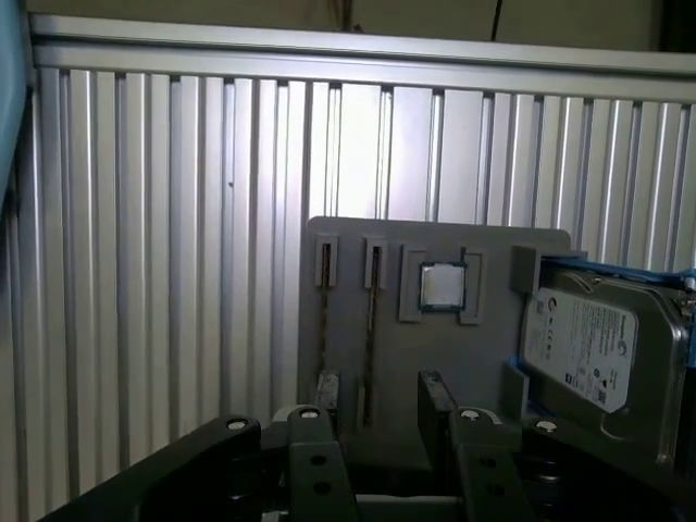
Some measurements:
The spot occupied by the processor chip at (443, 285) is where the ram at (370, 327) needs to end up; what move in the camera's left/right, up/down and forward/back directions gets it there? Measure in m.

0.054 metres to the right; 0.033 metres up; 0.009 metres back

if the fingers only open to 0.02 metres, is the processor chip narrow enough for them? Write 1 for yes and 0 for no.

0

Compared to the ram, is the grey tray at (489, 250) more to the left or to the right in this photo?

right

